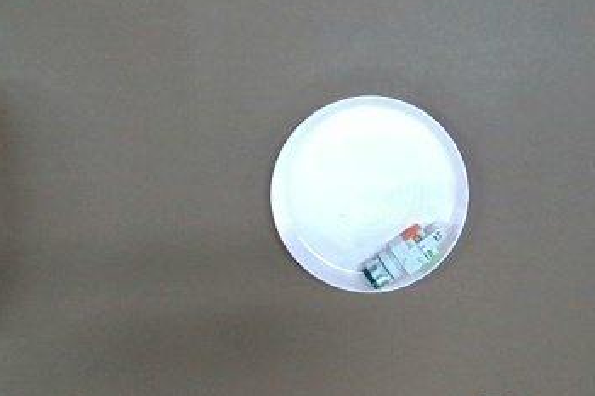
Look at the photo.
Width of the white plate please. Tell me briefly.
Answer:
About 7.3 inches, judging by the image.
